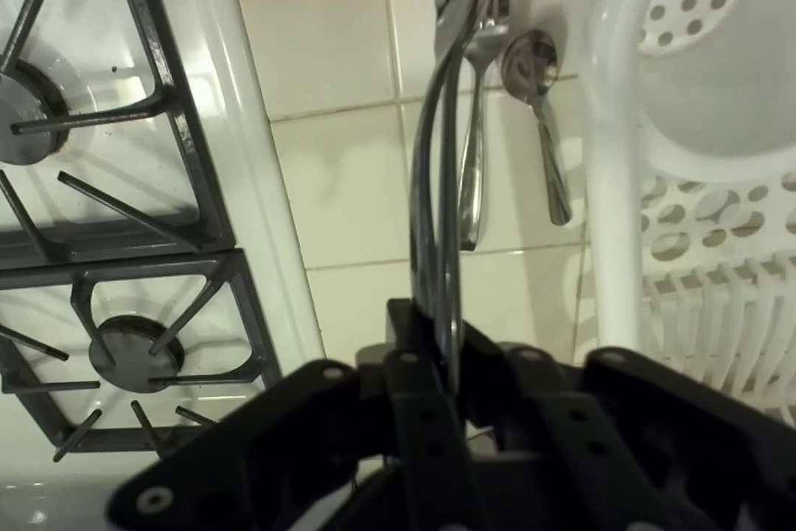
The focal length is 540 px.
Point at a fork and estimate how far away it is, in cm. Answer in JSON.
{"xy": [486, 41], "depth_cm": 29.7}
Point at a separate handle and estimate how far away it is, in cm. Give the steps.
Pixel: (473, 152)
Edge pixels: (467, 250), (478, 69)
Span in pixels = √((478 − 467)² + (250 − 69)²) = 181 px
Real span ≈ 12.0 cm
Depth = focal length × real span ÷ span in pixels = 540 × 12.0 ÷ 181 = 35.8 cm
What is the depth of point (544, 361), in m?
0.125
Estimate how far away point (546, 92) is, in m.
0.309
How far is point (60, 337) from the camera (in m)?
0.500
